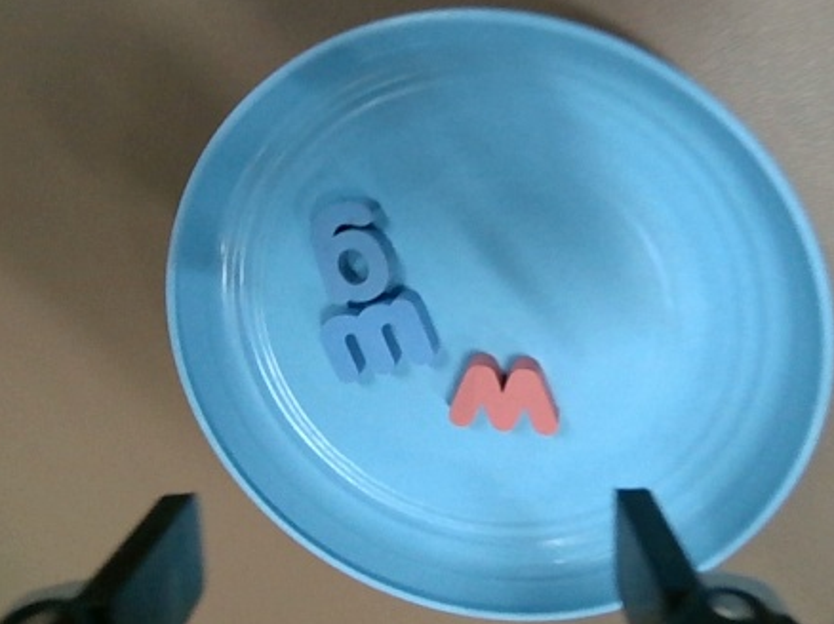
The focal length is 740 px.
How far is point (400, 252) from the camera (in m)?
0.231
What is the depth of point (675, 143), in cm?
19.7
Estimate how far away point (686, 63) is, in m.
0.204
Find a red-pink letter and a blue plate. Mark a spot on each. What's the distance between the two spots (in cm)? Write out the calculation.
Red-pink letter: at (505, 396), depth: about 23.4 cm
Blue plate: at (682, 271), depth: about 21.3 cm
Offset across the image: about 6.4 cm
Depth offset = 23.4 - 21.3 = 2.1 cm
Straight-line distance = sqrt(offset across the image^2 + depth offset^2) = sqrt(6.4^2 + 2.1^2) = 6.7 cm
